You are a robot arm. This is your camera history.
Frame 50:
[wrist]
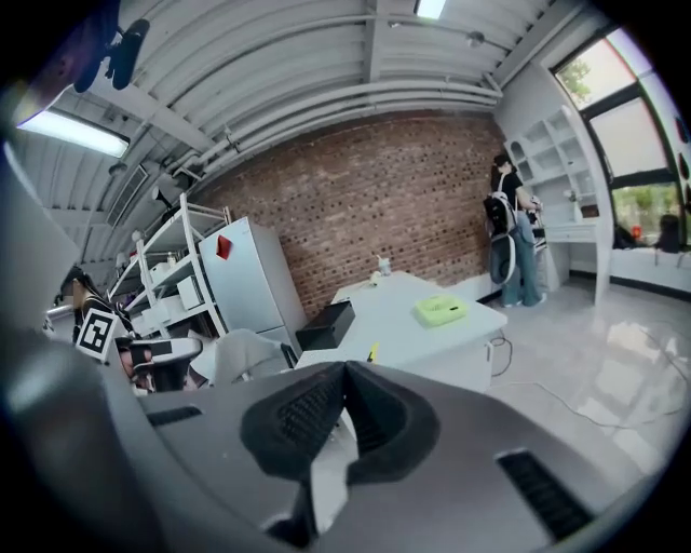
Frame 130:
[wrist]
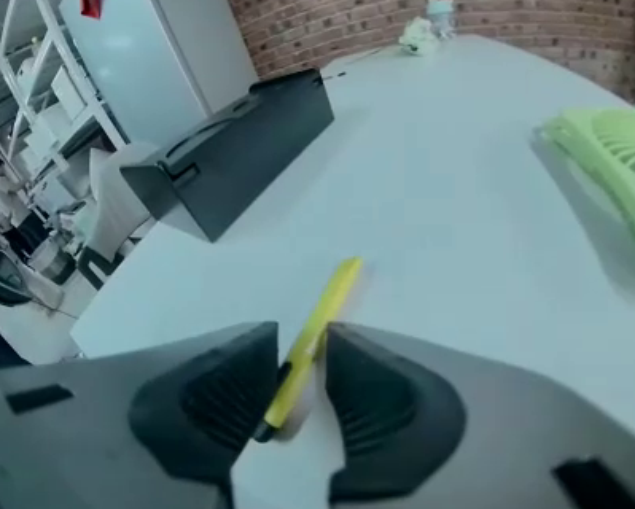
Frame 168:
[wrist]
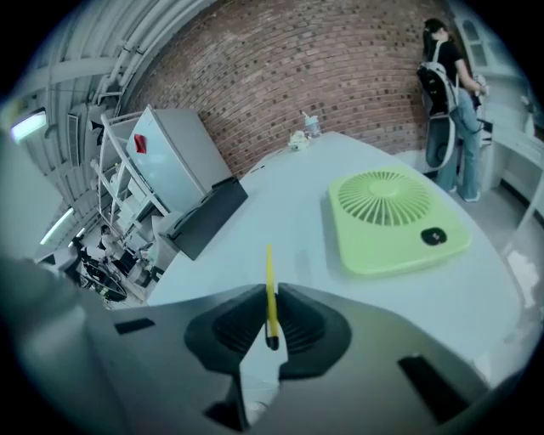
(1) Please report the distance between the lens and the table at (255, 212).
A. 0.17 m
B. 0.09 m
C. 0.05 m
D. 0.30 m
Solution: D. 0.30 m
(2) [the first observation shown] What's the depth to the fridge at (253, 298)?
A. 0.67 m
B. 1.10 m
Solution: B. 1.10 m
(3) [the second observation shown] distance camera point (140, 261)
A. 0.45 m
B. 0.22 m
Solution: B. 0.22 m
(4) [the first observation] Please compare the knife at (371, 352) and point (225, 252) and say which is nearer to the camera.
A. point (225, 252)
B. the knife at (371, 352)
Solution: B. the knife at (371, 352)
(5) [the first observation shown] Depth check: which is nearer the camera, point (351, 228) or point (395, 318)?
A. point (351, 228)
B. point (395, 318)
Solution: B. point (395, 318)
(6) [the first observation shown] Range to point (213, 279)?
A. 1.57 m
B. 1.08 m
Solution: B. 1.08 m
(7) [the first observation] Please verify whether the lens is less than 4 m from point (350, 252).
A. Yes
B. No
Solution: A. Yes
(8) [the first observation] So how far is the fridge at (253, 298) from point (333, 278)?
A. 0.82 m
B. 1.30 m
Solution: A. 0.82 m
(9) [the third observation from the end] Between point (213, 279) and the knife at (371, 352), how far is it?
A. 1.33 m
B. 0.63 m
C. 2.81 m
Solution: A. 1.33 m
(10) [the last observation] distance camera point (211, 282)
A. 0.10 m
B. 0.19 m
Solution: B. 0.19 m
